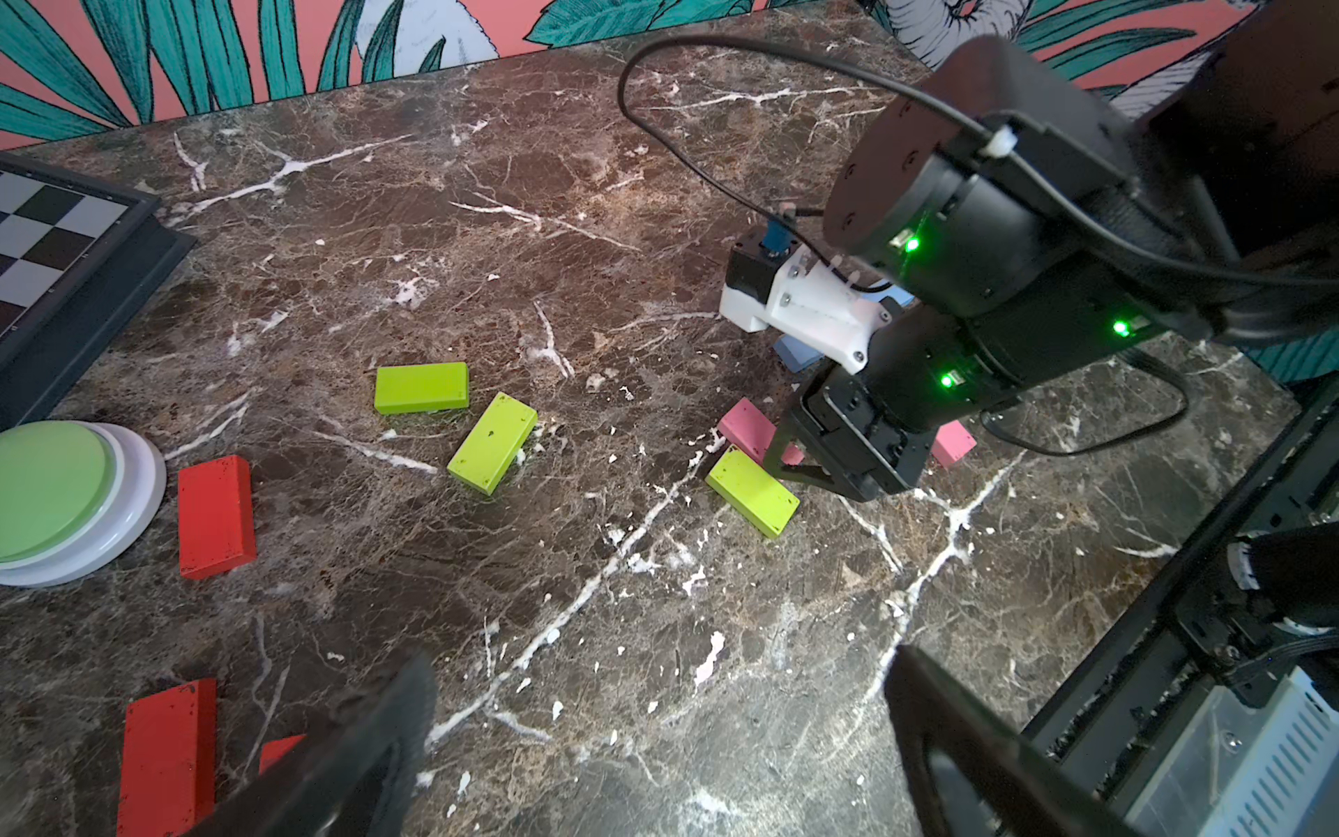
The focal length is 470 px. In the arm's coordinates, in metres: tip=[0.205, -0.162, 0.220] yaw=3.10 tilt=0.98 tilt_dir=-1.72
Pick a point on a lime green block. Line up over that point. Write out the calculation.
Lime green block: at (760, 498)
Going straight down, the gripper lands at: (601, 675)
Offset right in the picture ≈ 0.102 m
Offset up in the picture ≈ 0.101 m
Picture right, in the arm's axes = (cos(yaw), sin(yaw)) = (cos(3.10), sin(3.10)) = (-0.999, 0.042)
Picture up, in the arm's axes = (-sin(yaw), cos(yaw)) = (-0.042, -0.999)
Move = offset right × picture right + offset up × picture up = 0.102 × (-0.999, 0.042) + 0.101 × (-0.042, -0.999) = (-0.106, -0.097) m
New position = tip + move = (0.205, -0.162) + (-0.106, -0.097) = (0.099, -0.259) m
Length of the move = √((-0.106)² + (-0.097)²) = 0.144 m
Lined up to begin with (within 0.02 m)? 0.144 ≥ 0.02, so no
